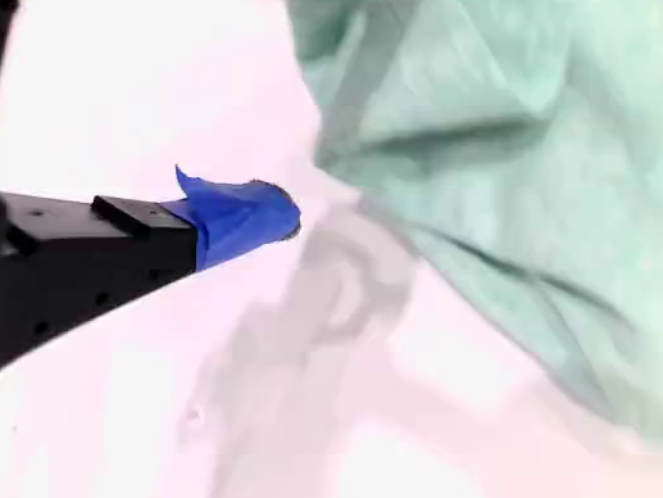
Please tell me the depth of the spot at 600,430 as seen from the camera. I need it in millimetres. Its depth is about 138 millimetres.
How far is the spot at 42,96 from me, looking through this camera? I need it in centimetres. Roughly 30.1 centimetres from the viewpoint.
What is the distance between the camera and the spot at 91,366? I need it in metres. Depth: 0.257 metres.
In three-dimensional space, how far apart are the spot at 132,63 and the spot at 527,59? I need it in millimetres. They're about 195 millimetres apart.
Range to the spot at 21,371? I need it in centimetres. Looks like 29.0 centimetres.
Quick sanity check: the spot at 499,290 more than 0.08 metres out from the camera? yep
